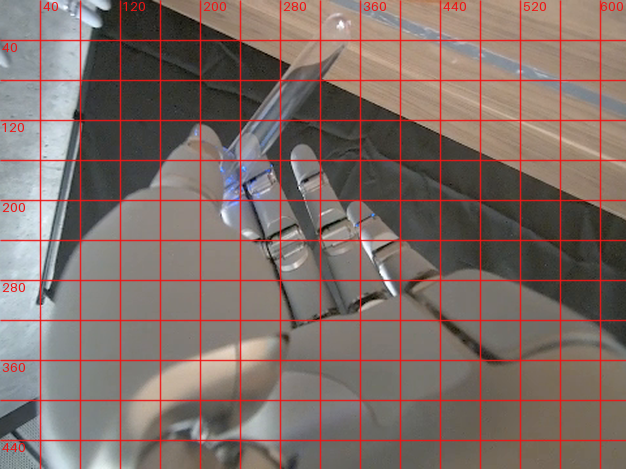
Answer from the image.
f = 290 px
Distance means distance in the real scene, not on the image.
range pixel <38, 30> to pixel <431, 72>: 92 centimetres
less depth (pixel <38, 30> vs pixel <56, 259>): Pixel <38, 30>
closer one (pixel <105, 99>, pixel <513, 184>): Pixel <513, 184>
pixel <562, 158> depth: 42 centimetres
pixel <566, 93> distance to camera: 30 centimetres
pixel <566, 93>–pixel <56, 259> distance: 122 centimetres
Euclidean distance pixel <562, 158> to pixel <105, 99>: 99 centimetres
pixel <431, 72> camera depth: 37 centimetres
